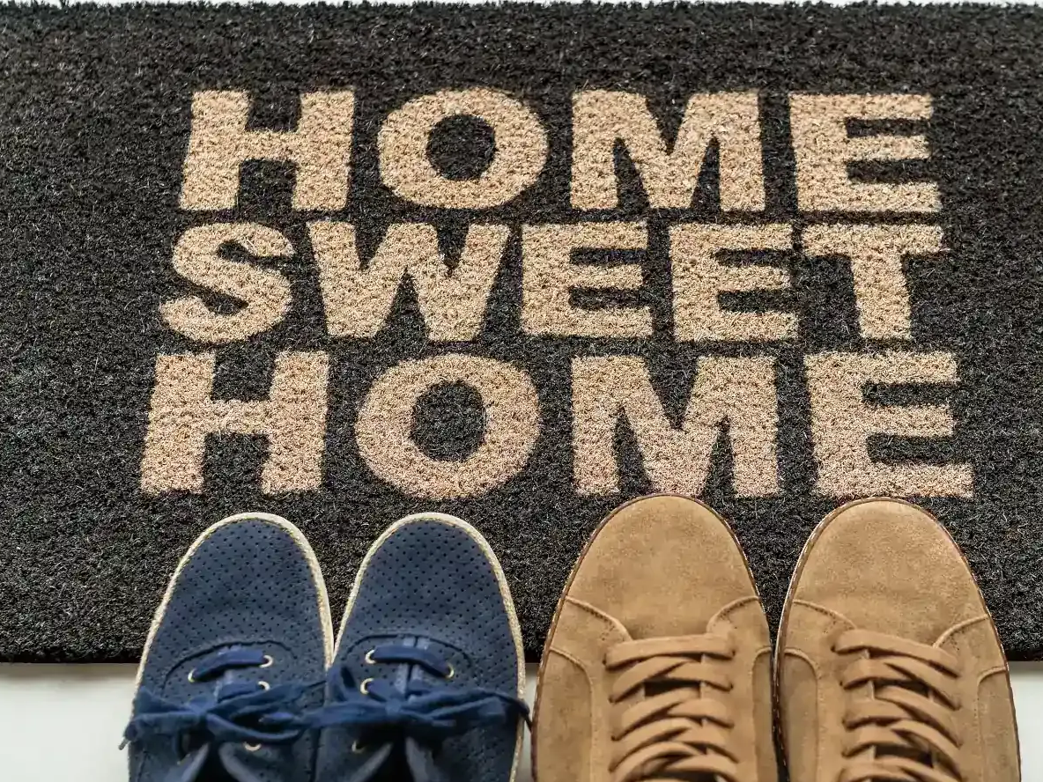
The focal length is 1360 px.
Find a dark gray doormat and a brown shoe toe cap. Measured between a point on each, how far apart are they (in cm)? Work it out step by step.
Dark gray doormat: at (545, 310), depth: about 70.3 cm
Brown shoe toe cap: at (889, 571), depth: about 64.1 cm
Offset in the image plane: about 20.8 cm
Depth offset = 70.3 - 64.1 = 6.2 cm
Total distance = sqrt(offset in the image plane^2 + depth offset^2) = sqrt(20.8^2 + 6.2^2) = 21.7 cm
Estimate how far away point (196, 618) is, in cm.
64.0
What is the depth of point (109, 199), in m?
0.731
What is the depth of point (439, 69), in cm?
75.6
